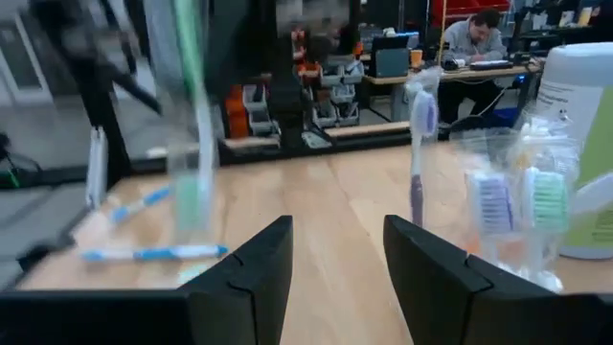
Could you figure out which of the surface at x=466, y=85 and the surface at x=537, y=23 is farther away?

surface at x=537, y=23

How far does the surface at x=302, y=185 lie from the point of view of this shot (mm)? A rough figure will do. Just the number.

547

Report the depth value at the surface at x=406, y=21. Give it in mm. A rough figure will do. Just the number.

4132

If I'm looking through this camera, how far away is the surface at x=188, y=149 (mm)? A rough figure will do. Just the number.

133

